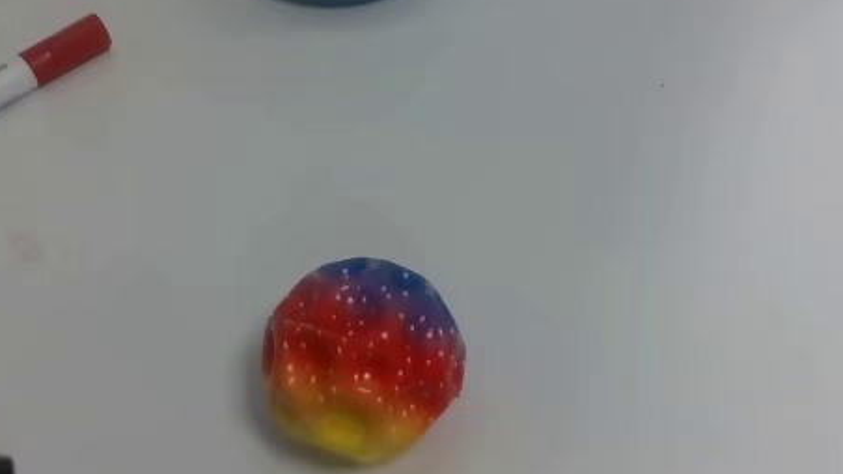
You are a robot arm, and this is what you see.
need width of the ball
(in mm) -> Approximately 68 millimeters
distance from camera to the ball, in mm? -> Approximately 358 millimeters
